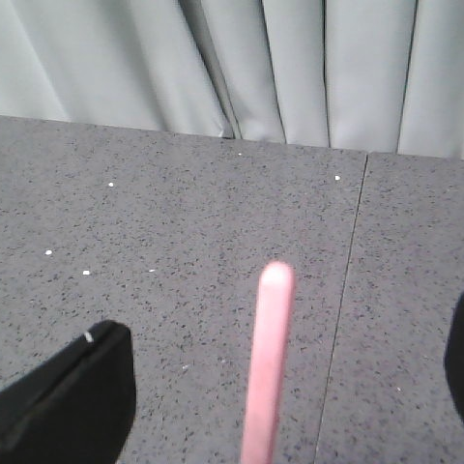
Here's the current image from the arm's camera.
Give the distance from the end effector fingertips to the pale pink chopstick at pixel (276, 282). [centimetres] Round it. roughly 2 cm
